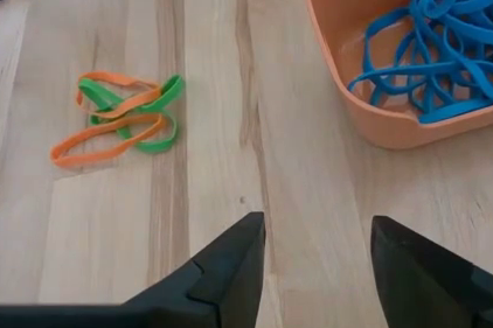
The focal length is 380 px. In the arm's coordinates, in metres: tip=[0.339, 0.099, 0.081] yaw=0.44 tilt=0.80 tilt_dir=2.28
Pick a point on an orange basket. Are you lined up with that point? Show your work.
Orange basket: at (379, 114)
Spot straight below the gripper: (353, 267)
Error right in the image ≈ 0.019 m
Error up in the image ≈ 0.052 m
Image right, in the arm's axes = (cos(yaw), sin(yaw)) = (cos(0.44), sin(0.44)) = (0.905, 0.426)
Image up, in the arm's axes = (-sin(yaw), cos(yaw)) = (-0.426, 0.905)
Move = error right * image right + error up * image up = 0.019 * (0.905, 0.426) + 0.052 * (-0.426, 0.905) = (-0.005, 0.055) m
Target = tip + move = (0.339, 0.099) + (-0.005, 0.055) = (0.334, 0.154) m
Length of the move = sqrt((-0.005)^2 + 0.055^2) = 0.055 m
Lined up (within 0.02 m)? 0.055 >= 0.02, so no
